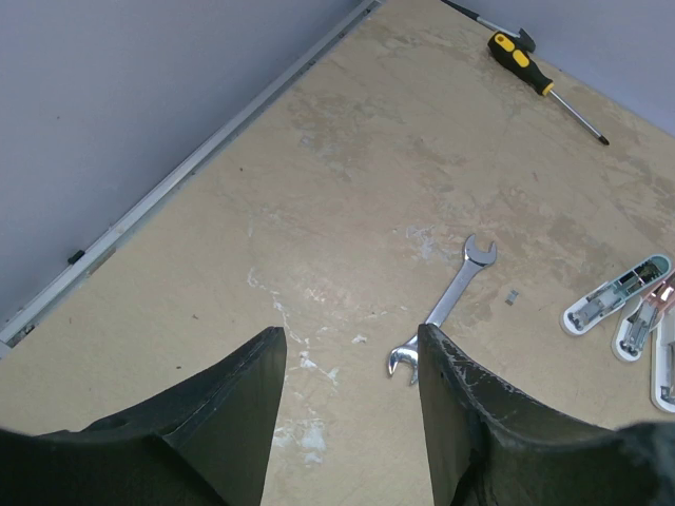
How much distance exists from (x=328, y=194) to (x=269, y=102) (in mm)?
139

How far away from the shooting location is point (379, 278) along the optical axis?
1.382ft

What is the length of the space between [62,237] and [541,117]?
0.528 m

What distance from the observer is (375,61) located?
54.3cm

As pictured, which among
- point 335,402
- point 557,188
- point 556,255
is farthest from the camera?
point 557,188

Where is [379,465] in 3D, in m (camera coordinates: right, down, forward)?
(0.033, 0.168, 0.353)

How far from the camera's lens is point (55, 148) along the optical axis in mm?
360

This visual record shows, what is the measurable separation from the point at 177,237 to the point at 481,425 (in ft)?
1.280

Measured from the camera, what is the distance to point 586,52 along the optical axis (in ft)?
1.870

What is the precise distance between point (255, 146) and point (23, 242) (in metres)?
0.215

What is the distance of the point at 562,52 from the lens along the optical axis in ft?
1.917

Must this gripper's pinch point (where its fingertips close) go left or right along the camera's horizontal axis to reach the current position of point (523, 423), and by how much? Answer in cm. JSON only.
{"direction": "right", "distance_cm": 2.4}

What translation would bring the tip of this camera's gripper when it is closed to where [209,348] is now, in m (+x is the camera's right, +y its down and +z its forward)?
(-0.109, 0.052, 0.231)

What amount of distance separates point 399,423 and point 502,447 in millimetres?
339

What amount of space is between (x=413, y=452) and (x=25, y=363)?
0.308 metres

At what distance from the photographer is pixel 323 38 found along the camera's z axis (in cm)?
56.7

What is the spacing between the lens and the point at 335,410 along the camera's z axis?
0.368 meters

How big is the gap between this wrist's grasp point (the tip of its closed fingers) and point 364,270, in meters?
0.277

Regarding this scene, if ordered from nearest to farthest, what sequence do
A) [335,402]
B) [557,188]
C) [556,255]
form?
[335,402] → [556,255] → [557,188]

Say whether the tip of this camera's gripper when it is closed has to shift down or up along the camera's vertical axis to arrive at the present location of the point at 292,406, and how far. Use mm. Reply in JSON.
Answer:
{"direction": "down", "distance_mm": 97}

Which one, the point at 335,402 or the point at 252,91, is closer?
the point at 335,402

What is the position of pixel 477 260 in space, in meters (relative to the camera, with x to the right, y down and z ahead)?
(0.138, 0.008, 0.435)

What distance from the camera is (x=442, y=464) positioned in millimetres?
96

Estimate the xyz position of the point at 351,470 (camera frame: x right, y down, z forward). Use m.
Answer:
(0.012, 0.169, 0.349)

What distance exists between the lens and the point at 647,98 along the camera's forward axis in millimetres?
561

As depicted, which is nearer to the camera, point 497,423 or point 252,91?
point 497,423
